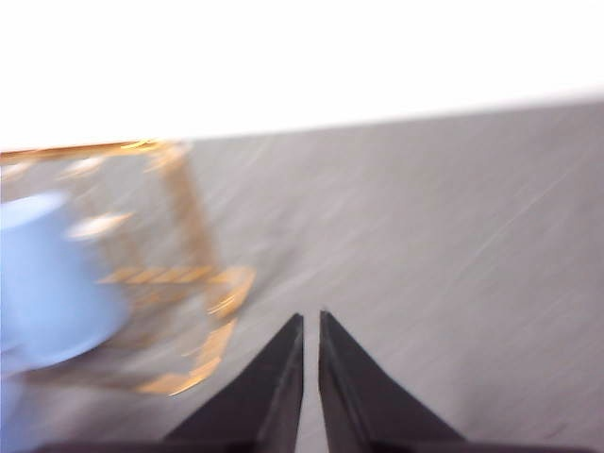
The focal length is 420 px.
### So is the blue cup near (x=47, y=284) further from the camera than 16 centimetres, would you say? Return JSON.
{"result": true}

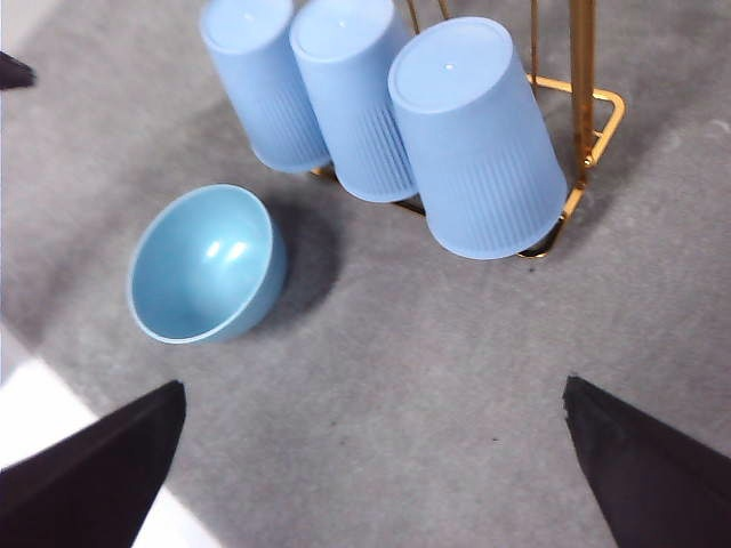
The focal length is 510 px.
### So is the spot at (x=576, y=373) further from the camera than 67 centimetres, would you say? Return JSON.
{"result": false}

